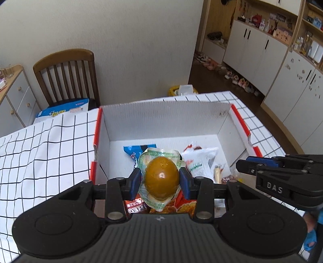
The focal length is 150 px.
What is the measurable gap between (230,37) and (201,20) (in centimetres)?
78.8

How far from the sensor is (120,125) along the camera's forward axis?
0.991 feet

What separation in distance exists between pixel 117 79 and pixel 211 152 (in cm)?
95.8

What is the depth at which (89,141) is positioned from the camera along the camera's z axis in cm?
33.6

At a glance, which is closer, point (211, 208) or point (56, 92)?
point (211, 208)

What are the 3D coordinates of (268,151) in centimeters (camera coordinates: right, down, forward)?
(31.8, 4.9, 35.7)

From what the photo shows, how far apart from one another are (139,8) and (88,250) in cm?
103.5

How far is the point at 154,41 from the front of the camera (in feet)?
2.95

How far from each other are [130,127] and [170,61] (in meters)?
0.95

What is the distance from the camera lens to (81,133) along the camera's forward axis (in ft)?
1.14

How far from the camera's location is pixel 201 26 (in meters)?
2.22

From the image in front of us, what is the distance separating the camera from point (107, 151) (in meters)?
0.29

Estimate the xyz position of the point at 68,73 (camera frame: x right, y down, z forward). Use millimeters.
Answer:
(-600, -400, 800)

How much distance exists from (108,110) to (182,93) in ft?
3.35

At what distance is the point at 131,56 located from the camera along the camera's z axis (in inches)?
36.63

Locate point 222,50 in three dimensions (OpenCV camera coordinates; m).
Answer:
(1.047, -1.394, 2.083)

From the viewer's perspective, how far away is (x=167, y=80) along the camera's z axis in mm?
1201

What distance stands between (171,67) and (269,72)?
137.4cm

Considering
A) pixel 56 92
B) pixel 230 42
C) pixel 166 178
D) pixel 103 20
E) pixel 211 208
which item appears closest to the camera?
pixel 211 208

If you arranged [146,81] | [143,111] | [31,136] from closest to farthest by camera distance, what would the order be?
[143,111] < [31,136] < [146,81]

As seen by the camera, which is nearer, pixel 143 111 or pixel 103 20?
pixel 143 111

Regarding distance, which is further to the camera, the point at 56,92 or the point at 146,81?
the point at 146,81

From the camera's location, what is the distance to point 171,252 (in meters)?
0.04
